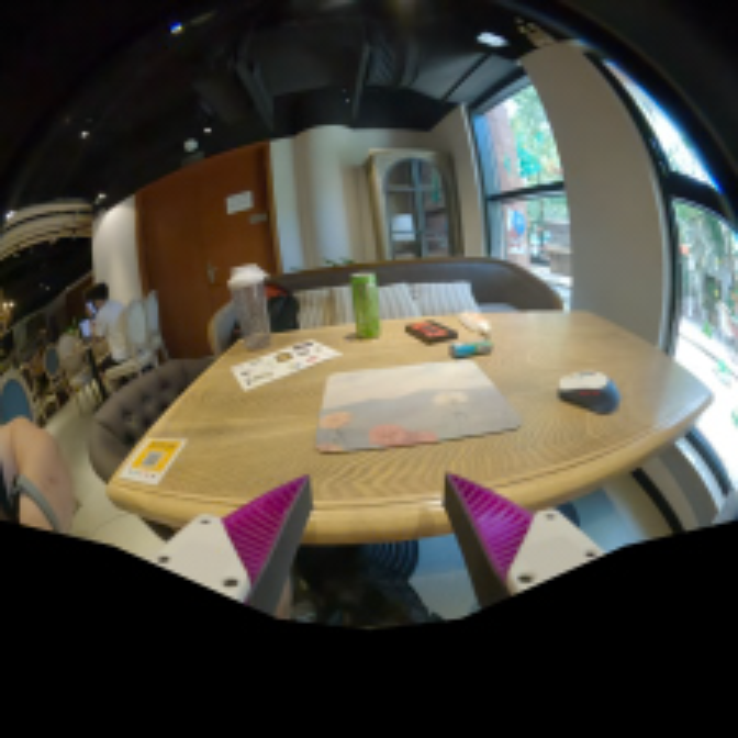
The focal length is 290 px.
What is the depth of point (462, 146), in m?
2.074
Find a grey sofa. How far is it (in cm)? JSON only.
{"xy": [397, 288], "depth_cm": 155.5}
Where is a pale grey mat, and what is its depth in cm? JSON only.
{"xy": [416, 403], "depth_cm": 40.0}
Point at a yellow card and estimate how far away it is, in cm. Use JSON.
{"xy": [153, 456], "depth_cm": 32.6}
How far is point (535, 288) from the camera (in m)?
1.311
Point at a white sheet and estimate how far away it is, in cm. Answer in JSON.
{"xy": [284, 364], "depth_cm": 59.8}
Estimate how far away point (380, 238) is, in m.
2.649
